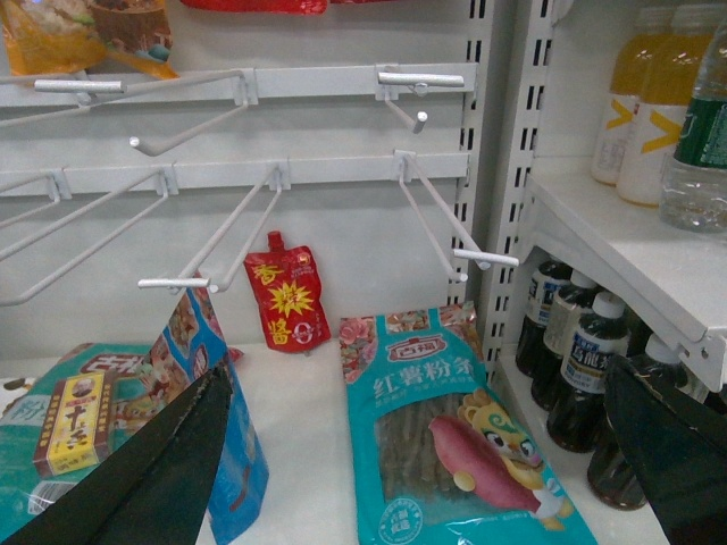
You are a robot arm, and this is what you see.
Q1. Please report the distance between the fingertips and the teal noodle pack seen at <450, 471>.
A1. 36.5 centimeters

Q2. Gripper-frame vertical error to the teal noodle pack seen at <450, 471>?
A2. 29.7 centimeters down

